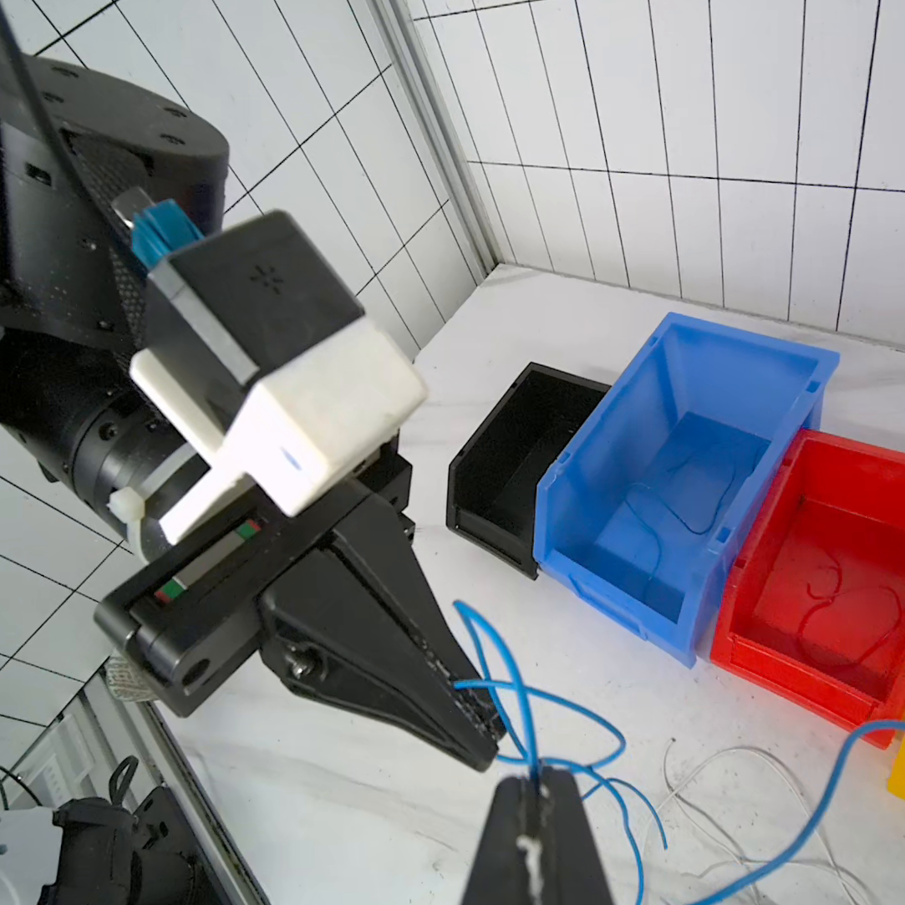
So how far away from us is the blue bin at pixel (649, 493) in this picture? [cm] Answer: 54.8
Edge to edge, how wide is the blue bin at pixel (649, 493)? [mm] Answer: 154
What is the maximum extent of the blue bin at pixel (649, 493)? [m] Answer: 0.248
